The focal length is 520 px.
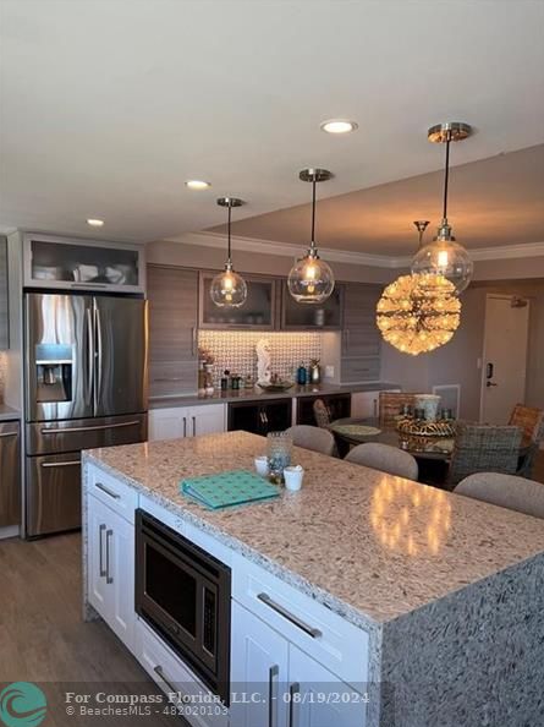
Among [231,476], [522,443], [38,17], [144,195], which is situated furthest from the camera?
[522,443]

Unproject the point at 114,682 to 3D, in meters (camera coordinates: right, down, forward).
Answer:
(-0.72, 1.45, 2.36)

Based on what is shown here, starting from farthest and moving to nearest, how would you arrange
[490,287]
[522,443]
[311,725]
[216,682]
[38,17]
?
[490,287], [522,443], [216,682], [311,725], [38,17]

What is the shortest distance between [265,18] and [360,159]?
3.44ft

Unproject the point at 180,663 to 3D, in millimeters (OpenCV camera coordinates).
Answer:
(-358, 1172, 2018)

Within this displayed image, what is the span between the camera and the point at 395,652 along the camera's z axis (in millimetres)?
1216

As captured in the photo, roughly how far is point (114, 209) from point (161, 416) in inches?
75.3

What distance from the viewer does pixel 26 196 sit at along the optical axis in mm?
2824

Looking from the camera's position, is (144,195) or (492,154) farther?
(144,195)

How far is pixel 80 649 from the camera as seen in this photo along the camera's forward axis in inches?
102

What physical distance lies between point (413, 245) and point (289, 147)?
3.58 metres

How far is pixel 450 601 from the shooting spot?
4.36 feet

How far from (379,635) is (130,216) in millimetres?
2824

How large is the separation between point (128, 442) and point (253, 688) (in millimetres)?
2833

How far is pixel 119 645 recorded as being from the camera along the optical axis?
2.62 m

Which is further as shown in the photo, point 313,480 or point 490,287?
point 490,287

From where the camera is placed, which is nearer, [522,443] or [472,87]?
[472,87]

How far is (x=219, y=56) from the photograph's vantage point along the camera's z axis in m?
1.33

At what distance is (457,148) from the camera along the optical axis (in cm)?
198

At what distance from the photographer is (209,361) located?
5317 mm

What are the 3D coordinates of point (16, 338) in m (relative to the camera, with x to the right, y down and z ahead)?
(-1.92, -0.19, 3.88)

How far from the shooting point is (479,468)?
314cm

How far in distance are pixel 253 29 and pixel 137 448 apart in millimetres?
2223
